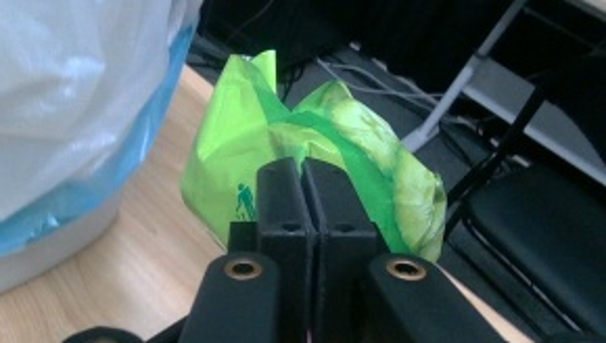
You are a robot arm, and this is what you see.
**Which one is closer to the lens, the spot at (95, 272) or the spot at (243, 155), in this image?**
the spot at (243, 155)

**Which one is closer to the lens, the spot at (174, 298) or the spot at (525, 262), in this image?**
the spot at (174, 298)

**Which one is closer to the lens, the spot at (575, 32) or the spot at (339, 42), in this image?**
the spot at (575, 32)

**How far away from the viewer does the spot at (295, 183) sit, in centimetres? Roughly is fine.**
10 cm

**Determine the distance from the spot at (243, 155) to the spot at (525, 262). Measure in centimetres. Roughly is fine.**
80 cm

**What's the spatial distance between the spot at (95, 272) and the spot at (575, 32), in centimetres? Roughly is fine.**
165 cm

